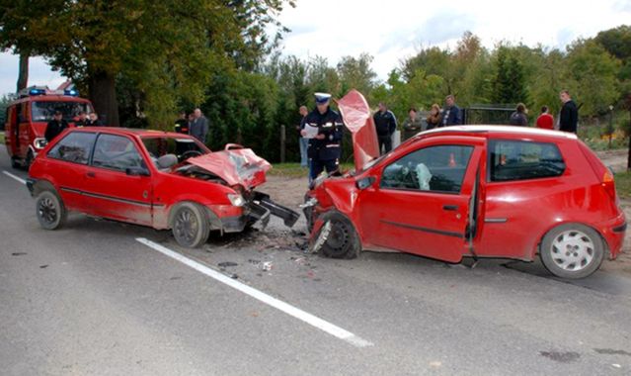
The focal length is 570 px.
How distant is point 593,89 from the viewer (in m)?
33.3

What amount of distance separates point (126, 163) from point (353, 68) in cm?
4011

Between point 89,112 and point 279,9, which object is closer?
point 89,112

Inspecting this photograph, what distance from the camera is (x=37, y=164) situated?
875 cm

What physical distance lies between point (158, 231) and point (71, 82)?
1690 cm

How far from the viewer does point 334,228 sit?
688cm

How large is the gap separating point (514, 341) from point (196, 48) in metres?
18.2

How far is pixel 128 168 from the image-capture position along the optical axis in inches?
306

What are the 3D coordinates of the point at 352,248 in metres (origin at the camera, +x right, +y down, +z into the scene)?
(0.44, 0.73, 6.80)

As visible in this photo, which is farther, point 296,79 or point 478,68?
point 478,68

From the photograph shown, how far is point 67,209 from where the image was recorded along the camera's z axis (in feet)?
28.0

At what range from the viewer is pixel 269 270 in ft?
21.2

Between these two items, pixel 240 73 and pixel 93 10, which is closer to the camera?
pixel 93 10

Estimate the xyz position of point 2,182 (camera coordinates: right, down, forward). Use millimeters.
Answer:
(-7821, -136, 14234)

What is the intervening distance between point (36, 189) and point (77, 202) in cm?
90

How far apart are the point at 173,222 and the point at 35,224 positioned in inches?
120

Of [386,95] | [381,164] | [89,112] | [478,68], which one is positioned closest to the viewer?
[381,164]

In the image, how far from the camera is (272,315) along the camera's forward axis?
5012 mm

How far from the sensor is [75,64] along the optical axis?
826 inches

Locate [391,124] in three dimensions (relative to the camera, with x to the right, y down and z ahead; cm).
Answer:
(189, -159, 1418)

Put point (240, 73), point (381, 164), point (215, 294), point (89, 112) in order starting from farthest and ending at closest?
point (240, 73) > point (89, 112) > point (381, 164) > point (215, 294)

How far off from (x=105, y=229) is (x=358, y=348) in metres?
5.66

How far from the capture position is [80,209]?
834 cm
